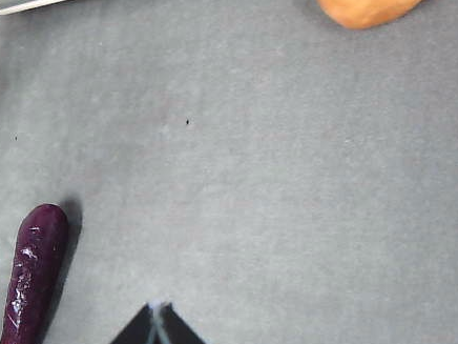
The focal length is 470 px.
* **the eggplant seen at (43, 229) left-right offset relative to the gripper:** Left: 108 millimeters
* **the eggplant depth along approach from the gripper tips:** 295 millimeters
